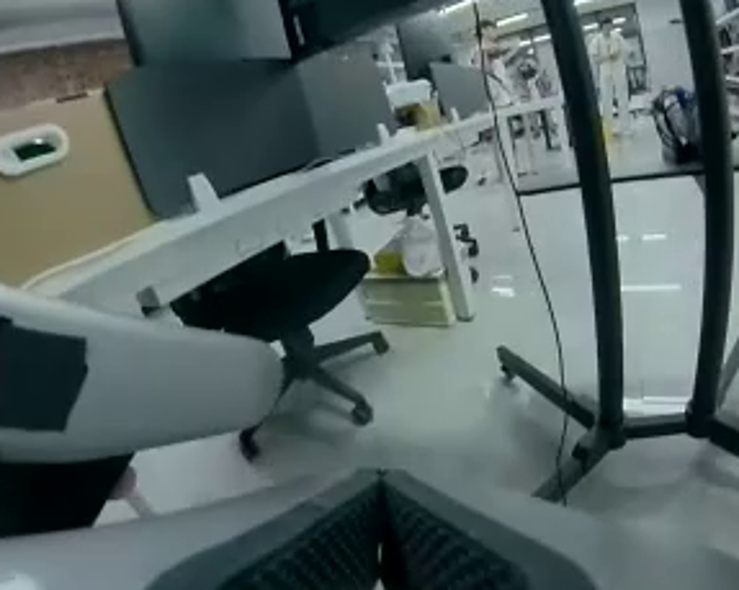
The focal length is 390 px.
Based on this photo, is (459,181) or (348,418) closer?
(348,418)

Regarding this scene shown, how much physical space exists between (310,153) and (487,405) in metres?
0.790

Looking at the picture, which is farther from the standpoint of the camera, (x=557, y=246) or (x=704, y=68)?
(x=557, y=246)

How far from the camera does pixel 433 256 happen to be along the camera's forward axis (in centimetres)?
137.9

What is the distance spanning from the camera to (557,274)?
1605 mm

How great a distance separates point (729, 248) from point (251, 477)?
1.191m

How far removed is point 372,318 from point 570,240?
115.2cm

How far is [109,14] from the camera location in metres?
2.634

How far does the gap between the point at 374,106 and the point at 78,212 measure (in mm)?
801

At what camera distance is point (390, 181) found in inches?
73.70

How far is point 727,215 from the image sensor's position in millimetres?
453

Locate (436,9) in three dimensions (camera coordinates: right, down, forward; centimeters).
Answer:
(12.5, -54.6, 62.8)

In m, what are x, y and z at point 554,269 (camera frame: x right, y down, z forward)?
(0.842, -0.114, 1.650)

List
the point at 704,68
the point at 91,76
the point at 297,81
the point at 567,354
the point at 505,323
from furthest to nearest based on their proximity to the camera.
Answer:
1. the point at 91,76
2. the point at 505,323
3. the point at 567,354
4. the point at 297,81
5. the point at 704,68

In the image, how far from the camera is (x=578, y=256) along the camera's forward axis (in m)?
1.712

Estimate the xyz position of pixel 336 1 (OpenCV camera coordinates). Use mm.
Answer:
(-68, -564, 634)

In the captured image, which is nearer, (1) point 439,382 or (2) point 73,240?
(2) point 73,240

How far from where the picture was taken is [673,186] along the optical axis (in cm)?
221.6

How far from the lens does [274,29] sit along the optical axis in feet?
2.768

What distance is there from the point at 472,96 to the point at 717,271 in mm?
1384

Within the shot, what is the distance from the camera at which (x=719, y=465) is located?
1.970ft

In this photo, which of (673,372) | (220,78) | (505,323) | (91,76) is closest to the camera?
(220,78)

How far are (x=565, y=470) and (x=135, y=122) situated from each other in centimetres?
94.5
